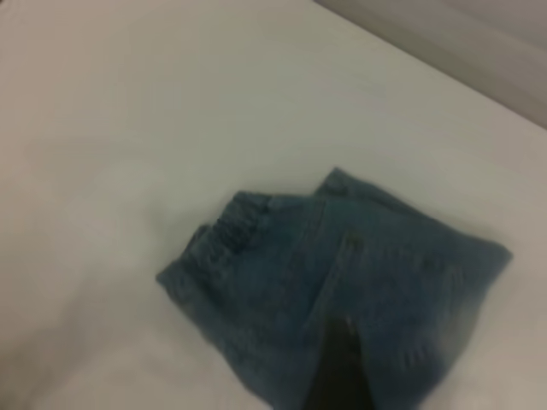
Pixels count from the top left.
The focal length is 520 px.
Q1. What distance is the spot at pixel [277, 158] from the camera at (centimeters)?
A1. ~60.0 centimeters

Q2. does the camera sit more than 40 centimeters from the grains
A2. Not visible

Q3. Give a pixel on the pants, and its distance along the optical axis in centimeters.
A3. [367, 290], 51.2 centimeters

